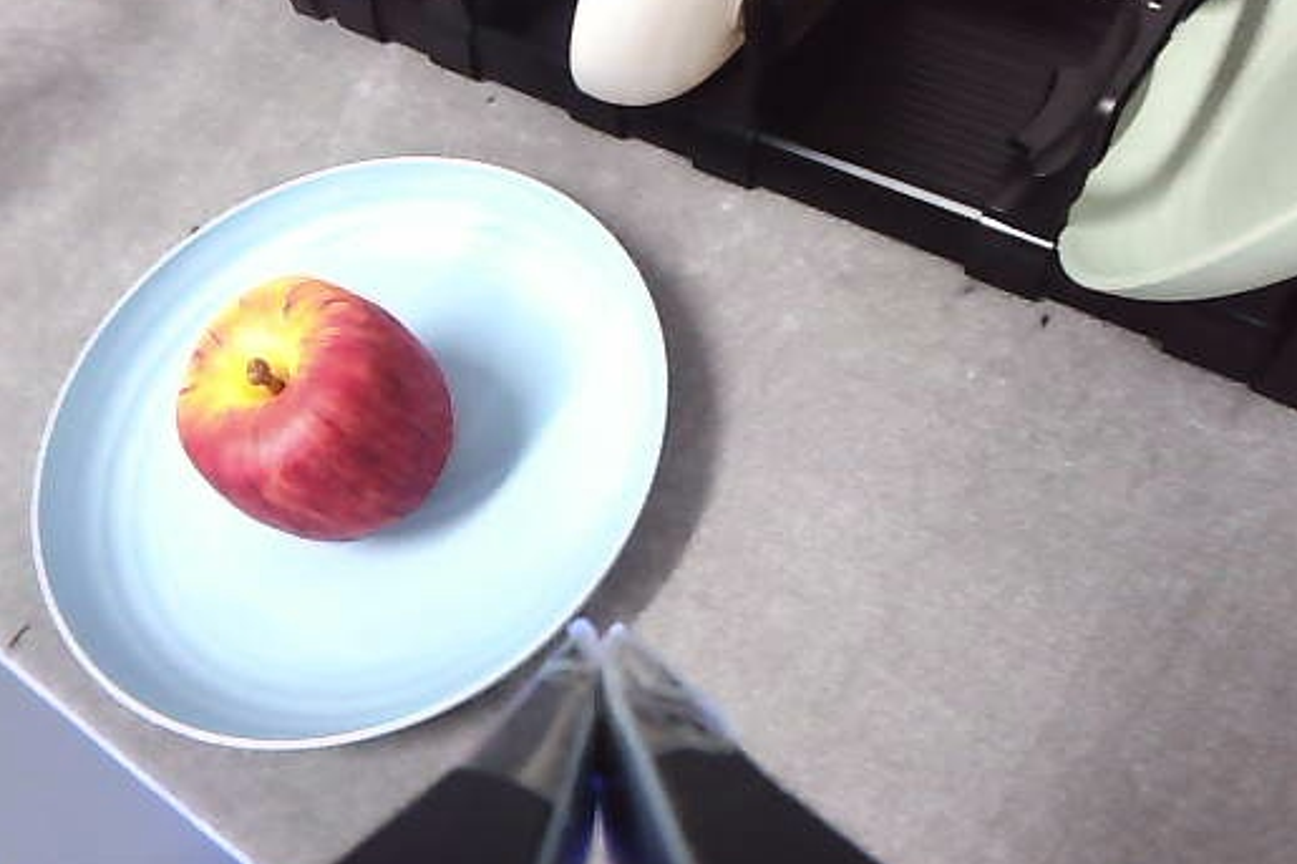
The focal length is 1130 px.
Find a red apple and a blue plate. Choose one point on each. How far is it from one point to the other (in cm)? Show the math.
Red apple: pixel (311, 406), depth ≈ 29.3 cm
Blue plate: pixel (507, 348), depth ≈ 37.3 cm
Gap in the image plane ≈ 4.9 cm
Depth gap = 37.3 − 29.3 = 8.0 cm
Distance = √(gap in the image plane² + depth gap²) = √(4.9² + 8.0²) = 9.4 cm
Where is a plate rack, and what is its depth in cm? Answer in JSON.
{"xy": [910, 94], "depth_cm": 38.7}
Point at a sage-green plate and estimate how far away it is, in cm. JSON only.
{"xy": [1252, 122], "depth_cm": 32.8}
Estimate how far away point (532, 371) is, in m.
0.366
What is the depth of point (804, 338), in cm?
35.6
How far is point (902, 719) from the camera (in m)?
0.296
